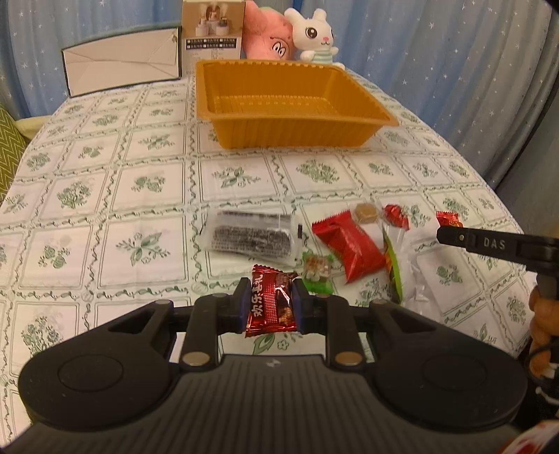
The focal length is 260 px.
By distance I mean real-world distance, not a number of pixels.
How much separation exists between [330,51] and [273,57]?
0.153m

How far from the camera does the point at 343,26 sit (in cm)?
61.9

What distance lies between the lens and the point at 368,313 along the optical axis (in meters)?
0.091

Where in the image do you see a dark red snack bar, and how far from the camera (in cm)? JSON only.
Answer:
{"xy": [270, 304], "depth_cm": 14.0}

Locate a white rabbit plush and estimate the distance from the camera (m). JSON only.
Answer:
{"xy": [314, 35], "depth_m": 0.468}

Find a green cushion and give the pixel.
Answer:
[8,153]

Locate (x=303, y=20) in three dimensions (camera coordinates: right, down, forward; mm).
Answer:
(69, -455, 459)

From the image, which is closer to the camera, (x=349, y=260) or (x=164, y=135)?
(x=349, y=260)

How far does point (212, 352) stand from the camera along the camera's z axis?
0.063 meters

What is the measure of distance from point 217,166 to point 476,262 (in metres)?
0.343

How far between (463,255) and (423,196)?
102 mm

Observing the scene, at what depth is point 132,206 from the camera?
0.242 m

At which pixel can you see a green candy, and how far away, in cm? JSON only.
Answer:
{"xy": [316, 274], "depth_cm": 20.4}

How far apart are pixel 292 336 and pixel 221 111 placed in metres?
0.340

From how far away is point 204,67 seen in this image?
0.367m

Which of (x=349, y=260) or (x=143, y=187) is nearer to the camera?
(x=349, y=260)

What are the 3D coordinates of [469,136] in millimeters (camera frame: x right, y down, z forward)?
(907, -389, 904)

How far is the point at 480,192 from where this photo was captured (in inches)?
13.93

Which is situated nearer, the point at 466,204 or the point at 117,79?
the point at 466,204

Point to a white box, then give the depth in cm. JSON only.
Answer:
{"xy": [122, 66], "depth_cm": 40.8}

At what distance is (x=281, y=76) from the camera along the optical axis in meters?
0.414

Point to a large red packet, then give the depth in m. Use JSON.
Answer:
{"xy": [349, 250], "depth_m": 0.210}

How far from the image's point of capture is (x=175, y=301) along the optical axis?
187 millimetres
